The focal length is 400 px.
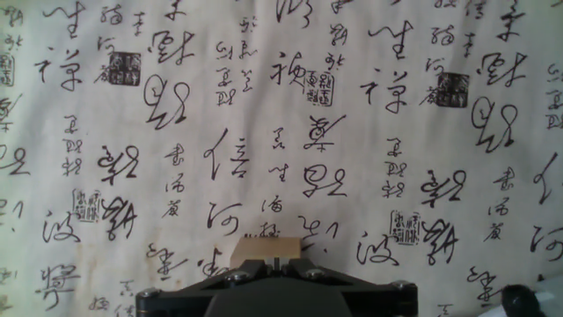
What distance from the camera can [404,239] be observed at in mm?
374

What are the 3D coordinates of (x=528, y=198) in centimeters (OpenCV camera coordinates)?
(22.4, 4.1, 36.7)

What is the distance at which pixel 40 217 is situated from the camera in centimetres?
38.6

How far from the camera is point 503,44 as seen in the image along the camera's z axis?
0.36 metres

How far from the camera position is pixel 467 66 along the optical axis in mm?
362

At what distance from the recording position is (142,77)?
37.3 cm

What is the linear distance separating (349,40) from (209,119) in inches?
5.83

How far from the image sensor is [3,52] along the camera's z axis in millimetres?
375

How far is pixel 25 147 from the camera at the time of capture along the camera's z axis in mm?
381

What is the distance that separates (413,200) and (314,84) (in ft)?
0.47

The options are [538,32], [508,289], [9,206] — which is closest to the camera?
[508,289]

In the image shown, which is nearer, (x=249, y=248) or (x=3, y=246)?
(x=249, y=248)

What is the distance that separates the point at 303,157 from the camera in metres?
0.37

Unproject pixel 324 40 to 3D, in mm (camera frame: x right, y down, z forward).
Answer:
(37, -104, 364)

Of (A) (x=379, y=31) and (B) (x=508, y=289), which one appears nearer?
(B) (x=508, y=289)

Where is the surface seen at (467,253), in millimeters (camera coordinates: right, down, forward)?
(171, 92, 374)

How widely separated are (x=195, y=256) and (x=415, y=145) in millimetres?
232

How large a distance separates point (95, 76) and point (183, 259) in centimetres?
19.2

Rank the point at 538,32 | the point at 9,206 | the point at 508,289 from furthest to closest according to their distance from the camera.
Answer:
1. the point at 9,206
2. the point at 538,32
3. the point at 508,289

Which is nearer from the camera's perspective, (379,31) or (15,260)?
(379,31)

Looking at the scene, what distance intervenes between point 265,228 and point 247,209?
25 millimetres

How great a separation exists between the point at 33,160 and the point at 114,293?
0.15m

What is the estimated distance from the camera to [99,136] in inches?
14.90
